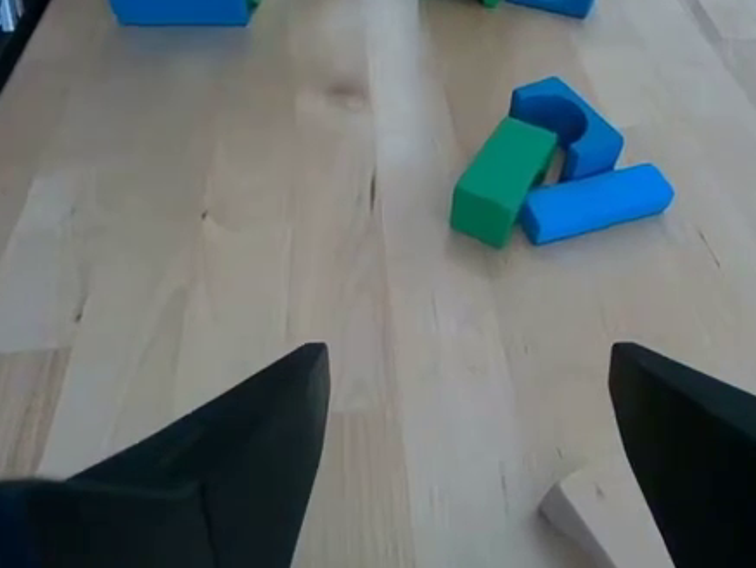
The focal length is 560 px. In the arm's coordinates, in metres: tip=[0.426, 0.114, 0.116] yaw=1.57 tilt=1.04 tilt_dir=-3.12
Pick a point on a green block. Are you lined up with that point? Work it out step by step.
Green block: pixel (509, 163)
Where the gripper would land if lowered vertically: (454, 539)
Error right in the image: about 0.033 m
Error up in the image: about 0.162 m
Image right, in the arm's axes = (cos(yaw), sin(yaw)) = (cos(1.57), sin(1.57)) = (0.001, 1.000)
Image up, in the arm's axes = (-sin(yaw), cos(yaw)) = (-1.000, 0.001)
Move = error right * image right + error up * image up = 0.033 * (0.001, 1.000) + 0.162 * (-1.000, 0.001) = (-0.162, 0.033) m
Goal = tip + move = (0.426, 0.114) + (-0.162, 0.033) = (0.264, 0.147) m
Distance to move = sqrt((-0.162)^2 + 0.033^2) = 0.165 m
Lined up (within 0.02 m)? 0.165 >= 0.02, so no
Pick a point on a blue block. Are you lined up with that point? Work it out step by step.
Blue block: pixel (578, 206)
Where the gripper would land if lowered vertically: (454, 539)
Error right in the image: about 0.067 m
Error up in the image: about 0.148 m
Image right, in the arm's axes = (cos(yaw), sin(yaw)) = (cos(1.57), sin(1.57)) = (0.001, 1.000)
Image up, in the arm's axes = (-sin(yaw), cos(yaw)) = (-1.000, 0.001)
Move = error right * image right + error up * image up = 0.067 * (0.001, 1.000) + 0.148 * (-1.000, 0.001) = (-0.148, 0.067) m
Goal = tip + move = (0.426, 0.114) + (-0.148, 0.067) = (0.278, 0.181) m
Distance to move = sqrt((-0.148)^2 + 0.067^2) = 0.162 m
Lined up (within 0.02 m)? 0.162 >= 0.02, so no
